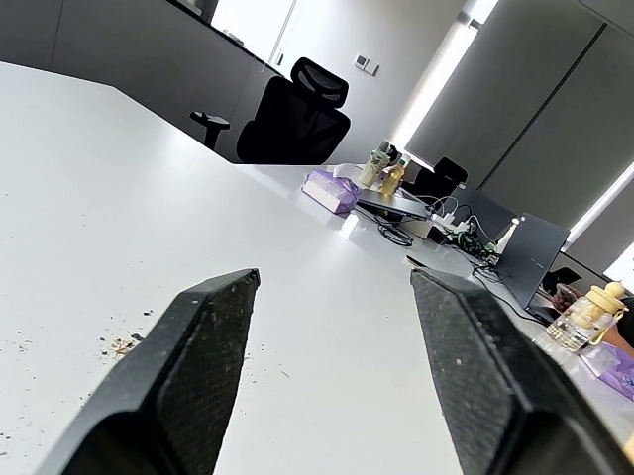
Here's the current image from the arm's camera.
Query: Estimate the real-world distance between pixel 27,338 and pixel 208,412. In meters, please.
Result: Somewhere around 0.150 m.
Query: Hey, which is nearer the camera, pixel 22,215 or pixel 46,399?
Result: I'd say pixel 46,399.
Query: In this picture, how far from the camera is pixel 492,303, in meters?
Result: 0.067 m.
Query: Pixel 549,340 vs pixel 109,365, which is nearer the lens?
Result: Pixel 109,365 is closer to the camera.
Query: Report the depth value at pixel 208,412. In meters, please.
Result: Depth: 0.066 m.
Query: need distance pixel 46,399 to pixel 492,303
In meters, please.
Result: Roughly 0.185 m.
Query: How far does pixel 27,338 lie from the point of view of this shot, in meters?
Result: Pixel 27,338 sits about 0.150 m away.
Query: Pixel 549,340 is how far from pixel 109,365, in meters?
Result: Best guess: 0.831 m.
